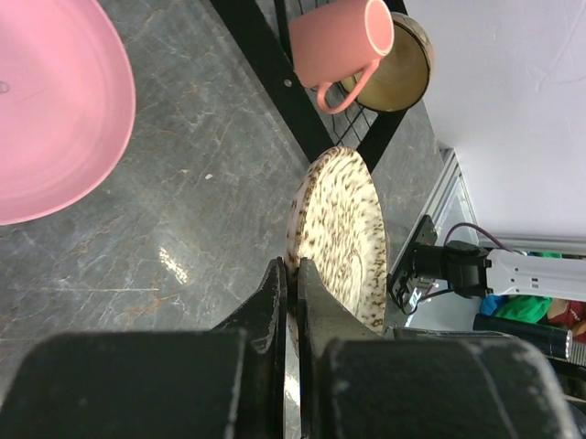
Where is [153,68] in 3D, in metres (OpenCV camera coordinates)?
(-0.134, -0.141, 0.330)

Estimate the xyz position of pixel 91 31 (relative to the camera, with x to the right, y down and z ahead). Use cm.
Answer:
(-16.2, -14.7, 27.7)

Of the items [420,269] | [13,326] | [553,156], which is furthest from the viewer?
[553,156]

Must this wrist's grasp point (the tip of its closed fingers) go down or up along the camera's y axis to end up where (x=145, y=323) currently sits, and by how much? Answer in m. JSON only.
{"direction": "down", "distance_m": 0.076}

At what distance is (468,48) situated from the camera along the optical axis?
0.667 meters

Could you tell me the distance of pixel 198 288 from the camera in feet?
1.209

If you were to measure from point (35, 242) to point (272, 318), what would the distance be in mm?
266

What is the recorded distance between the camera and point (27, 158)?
0.846 ft

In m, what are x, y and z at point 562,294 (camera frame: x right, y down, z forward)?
(0.379, 0.107, 0.510)

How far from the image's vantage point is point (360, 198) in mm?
210

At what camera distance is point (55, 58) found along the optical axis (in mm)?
266

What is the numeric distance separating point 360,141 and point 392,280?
0.856 ft

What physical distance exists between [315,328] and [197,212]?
30.9cm

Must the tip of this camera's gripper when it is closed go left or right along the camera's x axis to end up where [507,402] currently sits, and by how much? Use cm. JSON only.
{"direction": "right", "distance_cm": 2.0}

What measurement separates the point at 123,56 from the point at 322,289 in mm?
276

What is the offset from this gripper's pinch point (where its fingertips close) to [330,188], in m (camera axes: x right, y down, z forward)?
(0.017, -0.034, 0.022)

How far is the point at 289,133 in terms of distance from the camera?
457mm

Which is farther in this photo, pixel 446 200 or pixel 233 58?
pixel 446 200

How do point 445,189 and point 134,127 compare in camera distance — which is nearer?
point 134,127

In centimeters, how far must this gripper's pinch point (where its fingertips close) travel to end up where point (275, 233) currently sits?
29.6

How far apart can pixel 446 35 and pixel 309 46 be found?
0.420m

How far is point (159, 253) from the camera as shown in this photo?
338mm

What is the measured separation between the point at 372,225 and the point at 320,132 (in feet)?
0.632

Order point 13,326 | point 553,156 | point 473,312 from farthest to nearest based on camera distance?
point 473,312 > point 553,156 > point 13,326

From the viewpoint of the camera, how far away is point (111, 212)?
0.306 metres

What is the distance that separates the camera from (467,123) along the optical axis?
2.553 feet
